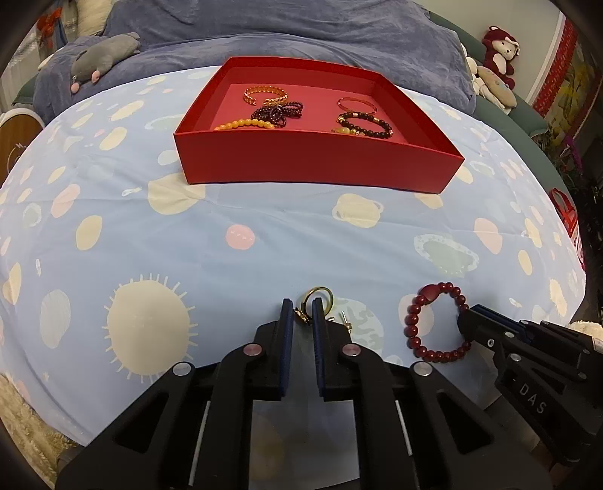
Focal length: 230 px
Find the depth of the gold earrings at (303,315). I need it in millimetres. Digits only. 127
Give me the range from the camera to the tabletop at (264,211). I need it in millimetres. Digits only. 162
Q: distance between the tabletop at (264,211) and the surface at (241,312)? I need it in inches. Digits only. 2.9
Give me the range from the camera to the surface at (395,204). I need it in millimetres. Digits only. 185
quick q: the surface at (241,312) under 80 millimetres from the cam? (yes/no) no
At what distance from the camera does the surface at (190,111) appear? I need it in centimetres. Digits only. 14.6
